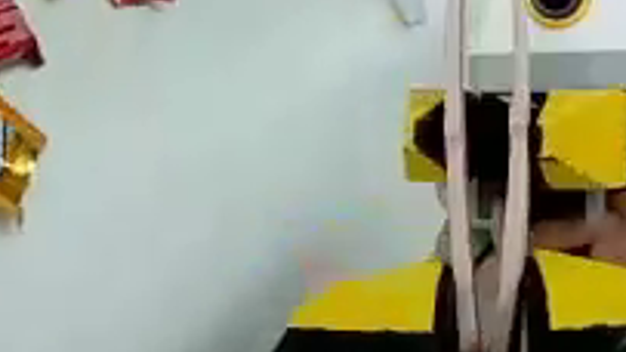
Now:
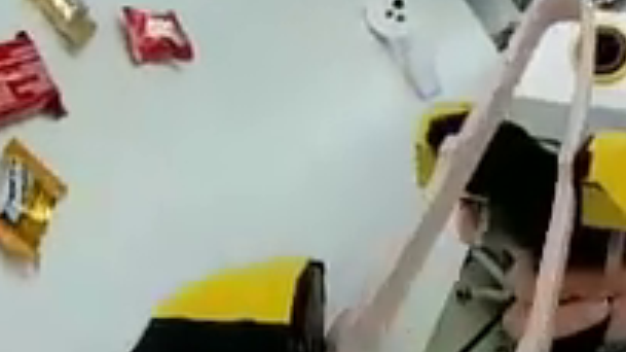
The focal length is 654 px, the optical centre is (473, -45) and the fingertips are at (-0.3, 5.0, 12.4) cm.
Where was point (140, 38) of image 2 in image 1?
out of view
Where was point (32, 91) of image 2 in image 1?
[8, 41]
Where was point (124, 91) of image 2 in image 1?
[104, 35]
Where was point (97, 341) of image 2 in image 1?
[84, 301]
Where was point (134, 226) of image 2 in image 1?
[119, 176]
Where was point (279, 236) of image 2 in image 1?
[269, 180]
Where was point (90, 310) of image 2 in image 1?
[78, 266]
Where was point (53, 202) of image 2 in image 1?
[35, 154]
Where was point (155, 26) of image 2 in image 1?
out of view
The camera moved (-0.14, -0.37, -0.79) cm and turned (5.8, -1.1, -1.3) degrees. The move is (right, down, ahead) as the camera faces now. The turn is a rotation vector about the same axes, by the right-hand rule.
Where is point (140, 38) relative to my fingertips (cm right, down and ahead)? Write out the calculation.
In image 1: out of view, so can't triangulate
Estimated depth ≈ 29.9 cm
Right of the camera ≈ -16.9 cm
Down from the camera ≈ 4.2 cm
Offset = (right, down, depth) - fingertips = (-16.9, 4.2, 29.9) - (-0.3, 5.0, 12.4) = (-16.6, -0.8, 17.5) cm
Is that point where the fingertips would close? no
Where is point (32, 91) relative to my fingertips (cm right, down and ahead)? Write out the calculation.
In image 1: (8, 41)
Lens distortion: too large to triangulate
Estimated depth ≈ 19.7 cm
Right of the camera ≈ -16.2 cm
Down from the camera ≈ 5.0 cm
Offset = (right, down, depth) - fingertips = (-16.2, 5.0, 19.7) - (-0.3, 5.0, 12.4) = (-15.9, 0.0, 7.3) cm
Is that point where the fingertips would close? no
